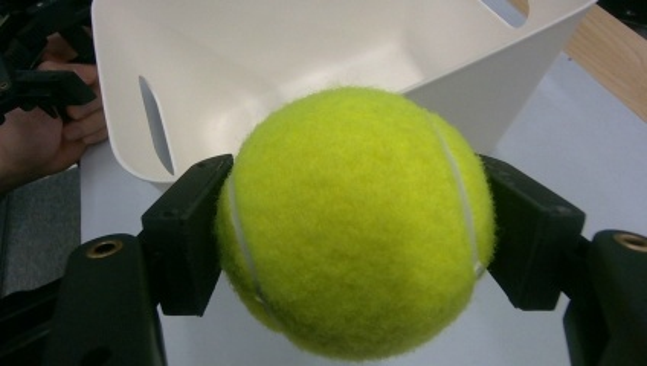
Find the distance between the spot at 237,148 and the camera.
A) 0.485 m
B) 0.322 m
B
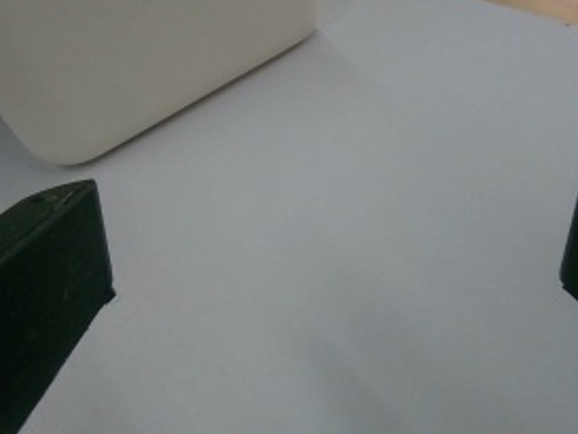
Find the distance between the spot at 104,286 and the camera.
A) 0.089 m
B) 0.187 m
A
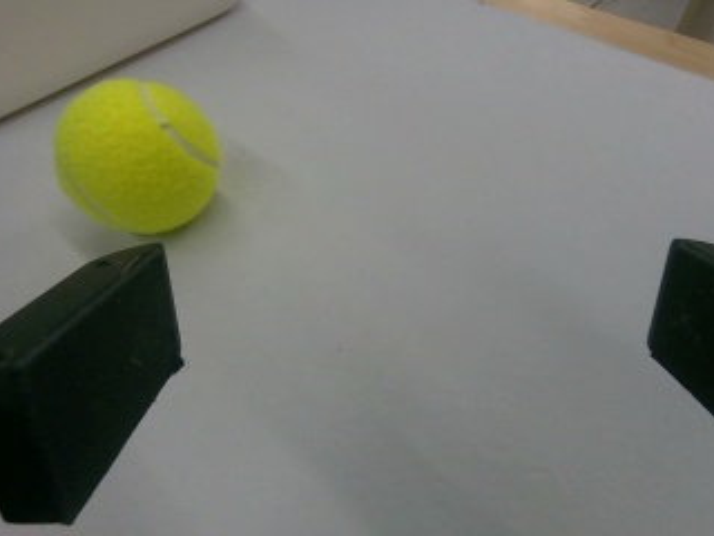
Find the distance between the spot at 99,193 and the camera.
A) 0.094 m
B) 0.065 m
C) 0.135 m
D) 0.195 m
D
